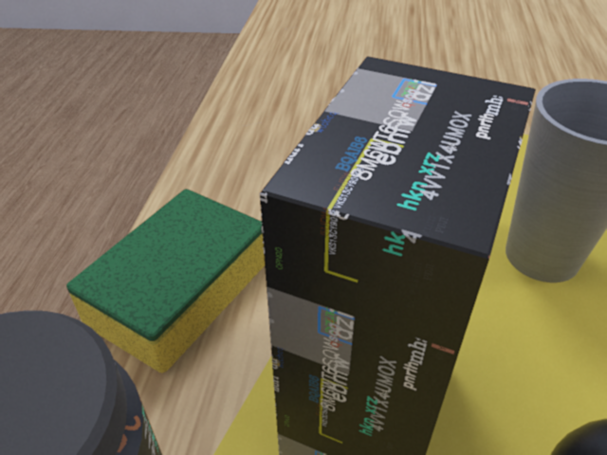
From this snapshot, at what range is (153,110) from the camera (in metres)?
2.018

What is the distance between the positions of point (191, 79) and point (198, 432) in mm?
2064

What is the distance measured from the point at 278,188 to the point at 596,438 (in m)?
0.165

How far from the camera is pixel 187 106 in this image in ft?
6.679

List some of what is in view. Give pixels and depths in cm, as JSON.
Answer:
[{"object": "cup", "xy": [561, 182], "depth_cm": 29.5}]

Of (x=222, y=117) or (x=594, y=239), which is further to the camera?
(x=222, y=117)

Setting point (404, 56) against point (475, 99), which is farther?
point (404, 56)

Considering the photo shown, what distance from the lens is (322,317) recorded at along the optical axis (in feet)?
0.574

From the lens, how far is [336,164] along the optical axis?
159 millimetres

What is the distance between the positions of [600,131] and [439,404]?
227mm

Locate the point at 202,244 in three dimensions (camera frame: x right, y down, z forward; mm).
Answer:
(-59, 10, 326)

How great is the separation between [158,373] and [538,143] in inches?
9.44

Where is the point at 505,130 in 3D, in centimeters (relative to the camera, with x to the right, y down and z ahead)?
(6.2, -3.0, 17.1)

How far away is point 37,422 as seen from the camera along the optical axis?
0.124 meters

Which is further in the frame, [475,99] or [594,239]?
[594,239]

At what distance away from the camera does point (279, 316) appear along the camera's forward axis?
0.185 m

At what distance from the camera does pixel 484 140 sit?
167mm

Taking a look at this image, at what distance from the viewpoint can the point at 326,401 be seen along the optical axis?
0.208 m
